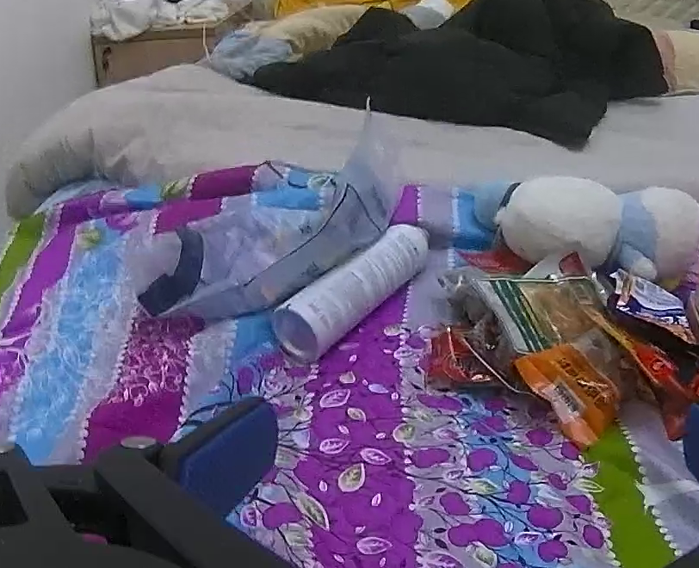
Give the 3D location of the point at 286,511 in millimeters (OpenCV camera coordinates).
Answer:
(-48, 157, 429)

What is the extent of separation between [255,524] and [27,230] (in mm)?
567

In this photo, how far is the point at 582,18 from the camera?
103.9 centimetres

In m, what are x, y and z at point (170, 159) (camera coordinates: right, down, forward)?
(-0.253, -0.167, 0.862)

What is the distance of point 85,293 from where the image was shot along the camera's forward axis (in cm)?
66.2

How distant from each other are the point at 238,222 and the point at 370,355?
23.0 cm

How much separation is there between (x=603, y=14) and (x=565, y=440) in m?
0.875

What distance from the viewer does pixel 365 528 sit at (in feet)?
1.432

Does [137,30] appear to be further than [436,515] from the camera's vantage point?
Yes

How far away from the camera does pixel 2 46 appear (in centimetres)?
132.0

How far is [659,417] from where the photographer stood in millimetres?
513

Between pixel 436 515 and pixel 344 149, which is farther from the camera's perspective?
pixel 344 149

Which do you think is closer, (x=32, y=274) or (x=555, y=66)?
(x=32, y=274)

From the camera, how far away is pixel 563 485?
0.463 meters

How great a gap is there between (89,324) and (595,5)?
999mm

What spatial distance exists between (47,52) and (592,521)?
66.72 inches

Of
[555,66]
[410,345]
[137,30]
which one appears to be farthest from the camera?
[137,30]

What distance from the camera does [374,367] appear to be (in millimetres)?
590

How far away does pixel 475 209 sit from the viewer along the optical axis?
0.758 meters

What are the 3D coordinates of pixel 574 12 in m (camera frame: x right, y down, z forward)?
(0.392, -0.494, 1.043)

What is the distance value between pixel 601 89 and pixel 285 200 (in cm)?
63.2

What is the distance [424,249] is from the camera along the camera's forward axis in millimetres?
718

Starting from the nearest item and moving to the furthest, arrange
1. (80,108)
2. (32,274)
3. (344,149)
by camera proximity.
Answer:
(32,274), (344,149), (80,108)
